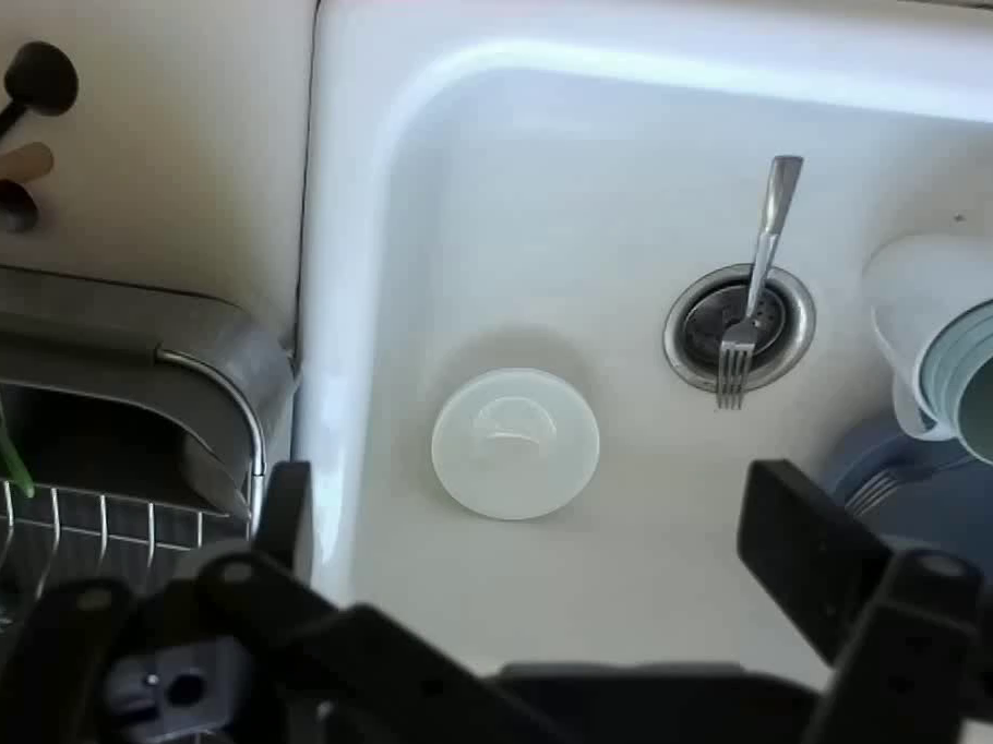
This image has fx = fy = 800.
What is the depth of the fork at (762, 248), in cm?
63.1
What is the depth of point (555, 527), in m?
0.698
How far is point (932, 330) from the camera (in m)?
0.474
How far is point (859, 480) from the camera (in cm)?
65.5
